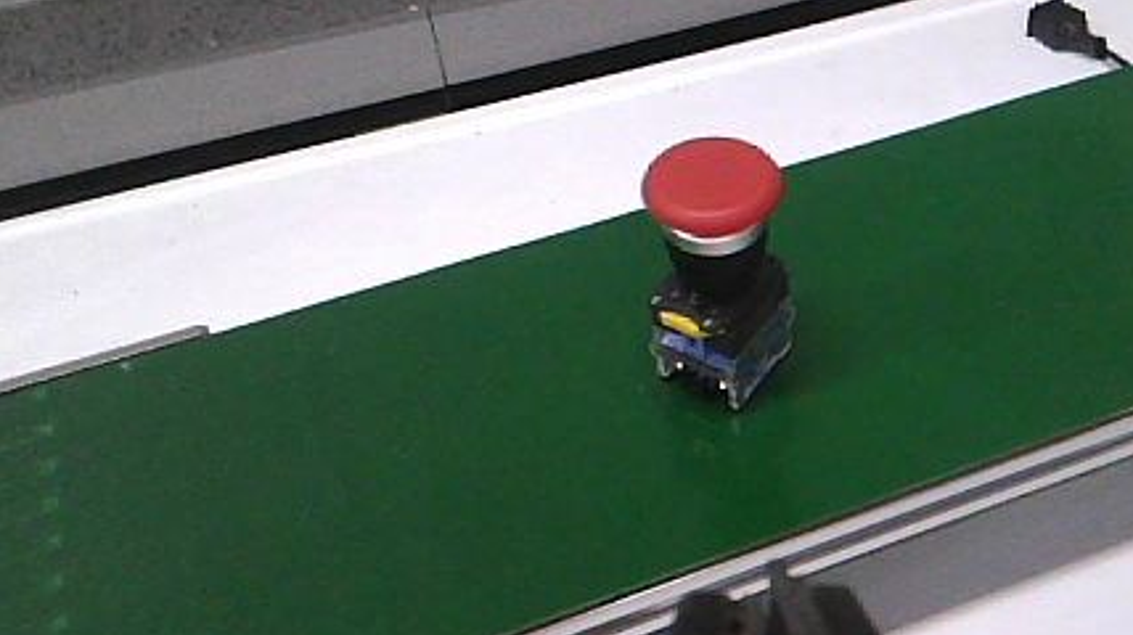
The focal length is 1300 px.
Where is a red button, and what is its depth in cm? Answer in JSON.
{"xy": [708, 186], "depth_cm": 33.2}
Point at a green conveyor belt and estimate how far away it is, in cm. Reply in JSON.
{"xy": [255, 522], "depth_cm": 36.9}
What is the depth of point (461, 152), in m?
0.589
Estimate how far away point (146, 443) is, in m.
0.391
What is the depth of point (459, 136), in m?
0.596
